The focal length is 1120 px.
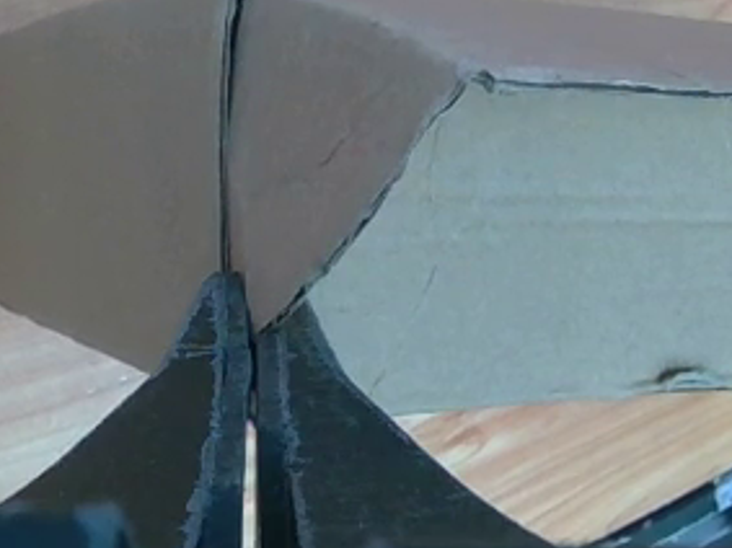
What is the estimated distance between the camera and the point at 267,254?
0.446 feet

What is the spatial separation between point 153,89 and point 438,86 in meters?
0.063

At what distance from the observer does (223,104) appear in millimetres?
145

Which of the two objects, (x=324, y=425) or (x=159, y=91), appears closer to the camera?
(x=324, y=425)

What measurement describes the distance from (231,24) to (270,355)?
0.174 ft

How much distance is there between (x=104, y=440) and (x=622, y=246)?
116 mm

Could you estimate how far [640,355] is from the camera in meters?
0.193

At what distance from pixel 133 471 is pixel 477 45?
0.066 m

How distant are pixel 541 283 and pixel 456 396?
2.3 cm

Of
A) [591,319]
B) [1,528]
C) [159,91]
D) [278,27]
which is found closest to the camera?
[1,528]

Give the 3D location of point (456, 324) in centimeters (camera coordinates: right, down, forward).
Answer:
(1.3, 0.7, 17.3)

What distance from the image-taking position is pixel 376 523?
7.6 cm

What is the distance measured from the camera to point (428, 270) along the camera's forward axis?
170 mm

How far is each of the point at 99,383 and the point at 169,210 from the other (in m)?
0.184

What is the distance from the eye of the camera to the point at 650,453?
0.453m

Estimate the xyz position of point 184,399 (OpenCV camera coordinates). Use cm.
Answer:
(-1.6, 1.1, 10.0)

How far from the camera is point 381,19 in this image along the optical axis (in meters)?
0.127

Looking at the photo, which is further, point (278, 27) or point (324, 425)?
point (278, 27)

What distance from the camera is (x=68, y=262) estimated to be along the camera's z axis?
0.650ft

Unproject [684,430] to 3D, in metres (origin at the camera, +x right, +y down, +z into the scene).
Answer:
(0.124, 0.061, 0.462)

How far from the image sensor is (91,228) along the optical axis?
18.7cm

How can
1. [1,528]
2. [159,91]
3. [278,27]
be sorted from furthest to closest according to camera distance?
1. [159,91]
2. [278,27]
3. [1,528]

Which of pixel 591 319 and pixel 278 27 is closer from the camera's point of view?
pixel 278 27
